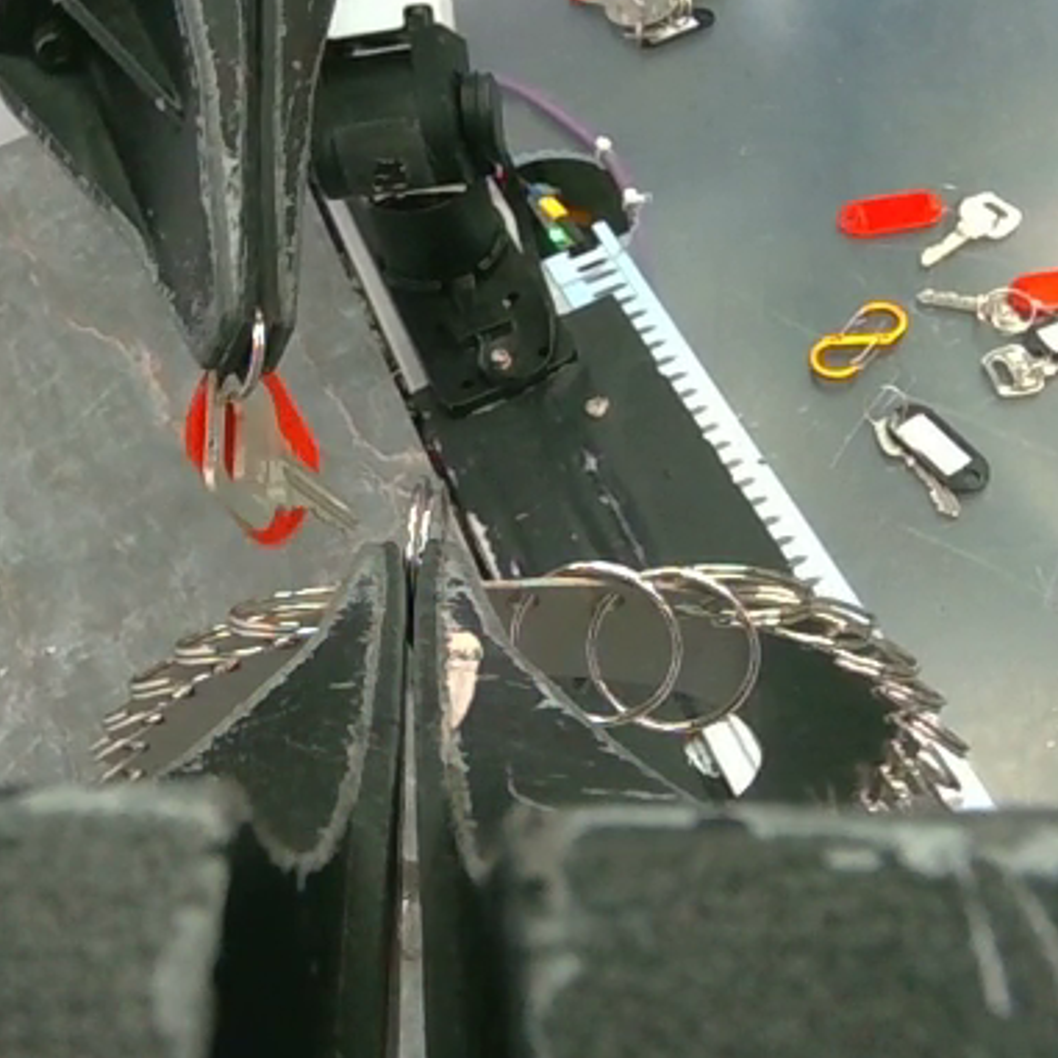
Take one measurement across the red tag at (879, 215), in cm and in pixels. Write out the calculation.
Physical span ≈ 5.1 cm
Edge pixels: (837, 222), (943, 205)
Span in the image = √((943 − 837)² + (222 − 205)²) = 107 px
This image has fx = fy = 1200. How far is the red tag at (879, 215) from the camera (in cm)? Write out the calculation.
Distance = focal length × physical span / span in the image = 1200 × 5.1 / 107 = 57.2 cm
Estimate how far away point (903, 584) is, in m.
0.472
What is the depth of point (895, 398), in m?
0.523
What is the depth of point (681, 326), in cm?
57.3
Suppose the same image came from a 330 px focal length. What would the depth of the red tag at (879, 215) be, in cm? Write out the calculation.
Distance = focal length × physical span / span in the image = 330 × 5.1 / 107 = 15.7 cm
